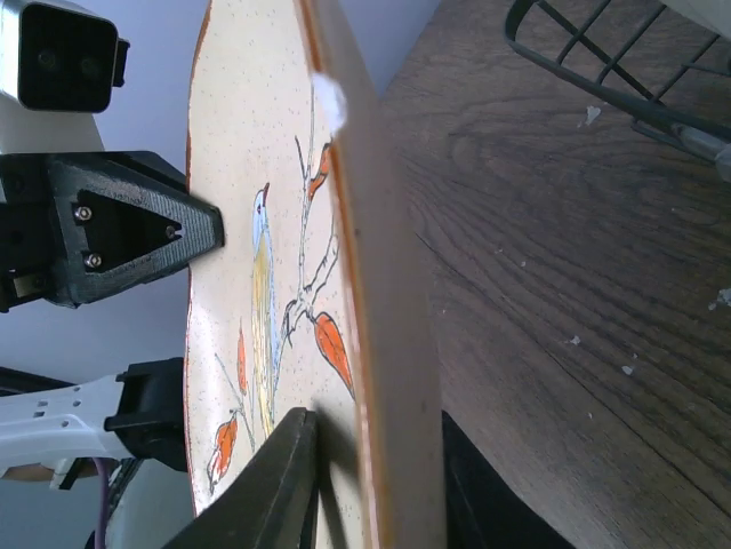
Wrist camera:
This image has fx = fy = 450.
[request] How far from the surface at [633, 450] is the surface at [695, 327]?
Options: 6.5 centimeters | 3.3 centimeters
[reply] 6.5 centimeters
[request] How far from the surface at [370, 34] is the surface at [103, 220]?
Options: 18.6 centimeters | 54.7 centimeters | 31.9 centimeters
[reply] 54.7 centimeters
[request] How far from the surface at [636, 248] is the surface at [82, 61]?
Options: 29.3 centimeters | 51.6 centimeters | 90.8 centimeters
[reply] 29.3 centimeters
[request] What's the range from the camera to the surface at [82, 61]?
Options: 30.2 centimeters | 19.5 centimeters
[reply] 19.5 centimeters
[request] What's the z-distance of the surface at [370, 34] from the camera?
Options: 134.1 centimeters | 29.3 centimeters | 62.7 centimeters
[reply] 62.7 centimeters
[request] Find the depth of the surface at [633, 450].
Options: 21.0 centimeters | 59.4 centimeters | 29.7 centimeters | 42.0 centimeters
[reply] 21.0 centimeters
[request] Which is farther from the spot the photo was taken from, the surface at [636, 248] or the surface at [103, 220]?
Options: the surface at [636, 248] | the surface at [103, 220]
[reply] the surface at [636, 248]
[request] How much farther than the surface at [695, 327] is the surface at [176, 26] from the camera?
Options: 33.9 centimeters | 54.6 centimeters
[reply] 33.9 centimeters
